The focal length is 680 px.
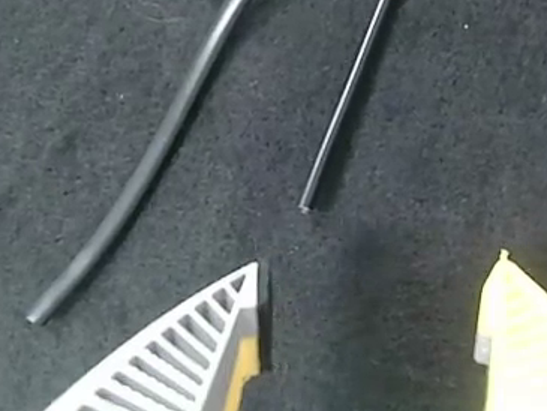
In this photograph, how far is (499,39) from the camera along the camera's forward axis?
0.441 ft

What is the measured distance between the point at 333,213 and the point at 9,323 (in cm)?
7.5

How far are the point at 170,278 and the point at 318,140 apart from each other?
43mm

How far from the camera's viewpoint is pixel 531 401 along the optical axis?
0.09 metres

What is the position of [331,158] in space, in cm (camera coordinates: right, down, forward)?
(1.2, -1.0, 14.1)

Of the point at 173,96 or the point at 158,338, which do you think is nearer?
the point at 158,338

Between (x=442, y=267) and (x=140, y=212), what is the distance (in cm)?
6.5

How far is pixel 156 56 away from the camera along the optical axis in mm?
145

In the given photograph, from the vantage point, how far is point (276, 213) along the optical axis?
0.14 metres

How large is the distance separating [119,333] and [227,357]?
2.01 inches

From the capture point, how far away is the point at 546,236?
0.441ft

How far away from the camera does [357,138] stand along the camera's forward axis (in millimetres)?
140

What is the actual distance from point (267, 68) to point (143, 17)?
29mm

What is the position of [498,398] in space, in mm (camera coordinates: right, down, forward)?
(30, 26, 93)

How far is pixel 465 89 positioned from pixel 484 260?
3.5 centimetres

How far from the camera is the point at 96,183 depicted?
5.85 inches

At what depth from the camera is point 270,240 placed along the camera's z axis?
0.14 m

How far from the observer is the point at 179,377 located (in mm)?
98

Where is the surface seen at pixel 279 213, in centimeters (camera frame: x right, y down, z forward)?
(0.1, 0.2, 14.3)

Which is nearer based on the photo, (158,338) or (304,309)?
(158,338)

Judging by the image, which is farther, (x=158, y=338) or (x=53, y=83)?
(x=53, y=83)
